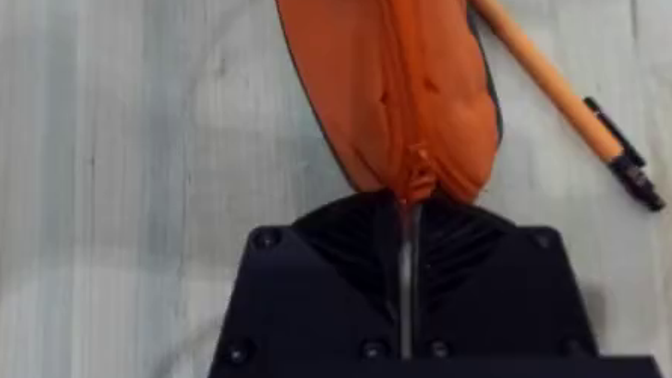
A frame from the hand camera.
Taking depth into account, the surface at (127, 260) and the surface at (35, 34) are 12 cm apart.
In this image, the depth of the orange pen at (561, 94) is roughly 26 cm.
The distance of the orange pen at (561, 94) from the surface at (659, 43) is about 6 cm.
From the viewpoint of this photo, the surface at (659, 43) is 26 cm away.
The distance from the surface at (573, 55) to the surface at (616, 62) is 2 cm.
From the lens, the surface at (35, 34) is about 29 cm away.
The surface at (545, 79) appears at a camera distance of 26 cm.
